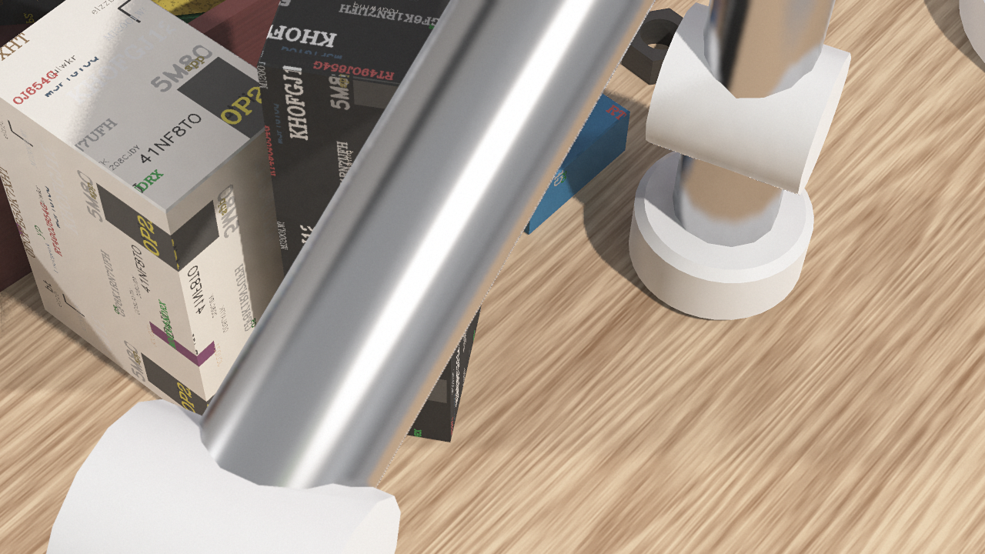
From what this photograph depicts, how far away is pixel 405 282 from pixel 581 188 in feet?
1.257

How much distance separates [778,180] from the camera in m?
0.654

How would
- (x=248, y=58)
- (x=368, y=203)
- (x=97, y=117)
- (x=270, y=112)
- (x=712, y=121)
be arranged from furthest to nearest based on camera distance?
1. (x=248, y=58)
2. (x=712, y=121)
3. (x=97, y=117)
4. (x=270, y=112)
5. (x=368, y=203)

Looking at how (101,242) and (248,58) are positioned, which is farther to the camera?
(248,58)

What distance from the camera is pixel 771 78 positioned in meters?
0.630

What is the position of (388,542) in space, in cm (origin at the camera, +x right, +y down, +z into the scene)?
(-2.5, 6.5, 41.2)

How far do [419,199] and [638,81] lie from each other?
1.410 feet

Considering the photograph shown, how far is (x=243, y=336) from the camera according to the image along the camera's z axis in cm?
66.0

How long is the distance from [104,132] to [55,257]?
3.98 inches

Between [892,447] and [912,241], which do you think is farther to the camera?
[912,241]

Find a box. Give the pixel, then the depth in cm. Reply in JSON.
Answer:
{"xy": [141, 188], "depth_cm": 57.3}

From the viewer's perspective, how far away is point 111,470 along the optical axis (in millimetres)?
384

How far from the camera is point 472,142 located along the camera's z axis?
1.313 ft

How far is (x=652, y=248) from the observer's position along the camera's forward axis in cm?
71.2

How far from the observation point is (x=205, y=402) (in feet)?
2.186

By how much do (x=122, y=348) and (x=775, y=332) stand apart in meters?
0.276

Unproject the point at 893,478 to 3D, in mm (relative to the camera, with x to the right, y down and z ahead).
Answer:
(163, 82, 684)

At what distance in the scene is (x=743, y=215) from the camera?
692 millimetres
